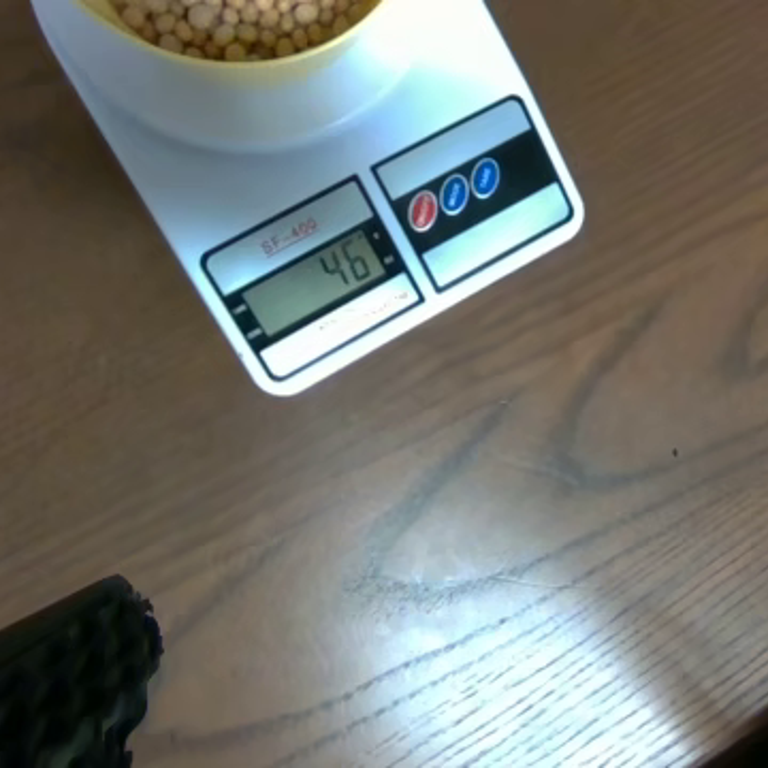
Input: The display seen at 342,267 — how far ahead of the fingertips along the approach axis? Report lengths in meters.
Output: 0.192 m.
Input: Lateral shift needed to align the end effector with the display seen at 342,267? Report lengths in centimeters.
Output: 5.5 cm to the left.
